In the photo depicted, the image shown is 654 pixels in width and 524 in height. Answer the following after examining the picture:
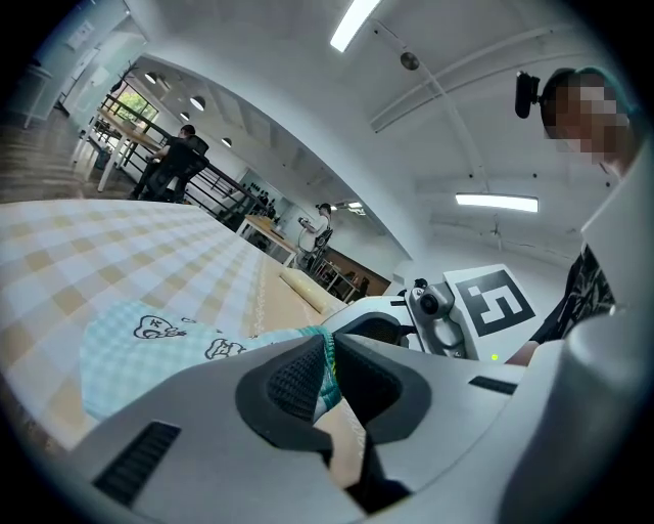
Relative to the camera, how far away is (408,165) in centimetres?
277.4

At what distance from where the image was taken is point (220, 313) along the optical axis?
0.712ft

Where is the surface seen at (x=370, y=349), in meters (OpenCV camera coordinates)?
(0.026, 0.051, 0.080)

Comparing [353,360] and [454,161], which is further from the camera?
[454,161]

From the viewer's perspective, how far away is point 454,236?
3158mm

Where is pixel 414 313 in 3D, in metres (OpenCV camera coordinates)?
(0.087, 0.051, 0.134)

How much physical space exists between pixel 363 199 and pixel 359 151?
0.91 m

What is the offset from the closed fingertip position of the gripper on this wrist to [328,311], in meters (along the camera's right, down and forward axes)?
(0.004, 0.150, 0.494)

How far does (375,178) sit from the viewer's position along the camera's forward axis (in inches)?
109.08

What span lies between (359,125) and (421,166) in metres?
1.48

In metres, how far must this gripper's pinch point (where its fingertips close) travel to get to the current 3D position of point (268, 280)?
0.42

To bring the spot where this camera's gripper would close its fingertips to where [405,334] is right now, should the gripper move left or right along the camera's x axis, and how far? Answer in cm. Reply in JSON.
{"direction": "right", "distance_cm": 7.0}

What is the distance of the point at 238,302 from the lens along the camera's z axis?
0.28 metres

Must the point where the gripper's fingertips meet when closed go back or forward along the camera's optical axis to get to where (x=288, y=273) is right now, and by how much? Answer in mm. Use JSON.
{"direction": "forward", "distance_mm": 484}

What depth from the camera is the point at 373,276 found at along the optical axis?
4435 millimetres

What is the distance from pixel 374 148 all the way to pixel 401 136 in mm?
564

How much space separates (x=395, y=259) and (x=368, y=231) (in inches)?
68.50

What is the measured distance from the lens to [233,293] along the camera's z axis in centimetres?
29.2

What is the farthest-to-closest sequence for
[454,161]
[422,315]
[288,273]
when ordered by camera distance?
[454,161] → [288,273] → [422,315]

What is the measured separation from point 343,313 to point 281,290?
1.249ft

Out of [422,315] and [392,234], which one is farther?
[392,234]

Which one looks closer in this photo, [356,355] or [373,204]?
[356,355]

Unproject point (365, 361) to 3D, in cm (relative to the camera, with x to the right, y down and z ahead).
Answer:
(2.1, 5.4, 7.2)

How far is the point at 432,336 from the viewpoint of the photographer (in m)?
0.11

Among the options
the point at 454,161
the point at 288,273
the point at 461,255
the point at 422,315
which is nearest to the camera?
the point at 422,315

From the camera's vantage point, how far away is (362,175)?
2668mm

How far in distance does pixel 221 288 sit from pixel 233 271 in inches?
4.00
